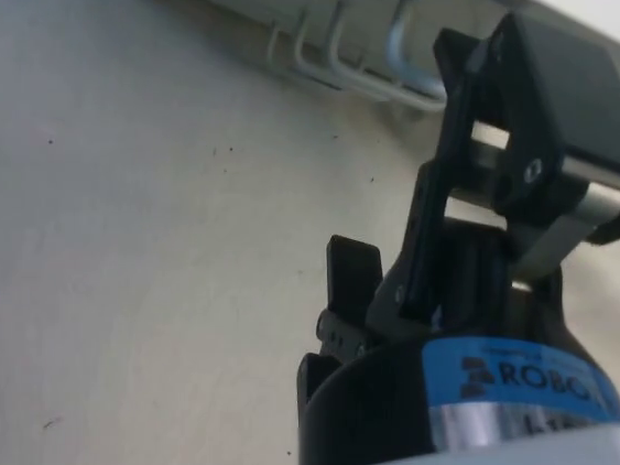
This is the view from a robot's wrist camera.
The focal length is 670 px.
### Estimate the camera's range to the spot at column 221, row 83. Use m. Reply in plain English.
In camera coordinates, the spot at column 221, row 83 has a depth of 0.502 meters.

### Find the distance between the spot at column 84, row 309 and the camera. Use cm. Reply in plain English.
Measured from the camera, the spot at column 84, row 309 is 51.9 centimeters away.

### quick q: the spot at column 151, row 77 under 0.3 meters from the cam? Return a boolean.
False

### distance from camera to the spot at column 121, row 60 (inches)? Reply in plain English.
Seen from the camera, the spot at column 121, row 60 lies at a depth of 19.0 inches.

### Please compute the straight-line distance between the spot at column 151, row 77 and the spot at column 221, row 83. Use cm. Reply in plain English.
A string stretched from the spot at column 151, row 77 to the spot at column 221, row 83 would measure 5.1 centimeters.

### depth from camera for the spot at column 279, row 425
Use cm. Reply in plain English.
The estimated depth of the spot at column 279, row 425 from the camera is 58.0 centimeters.

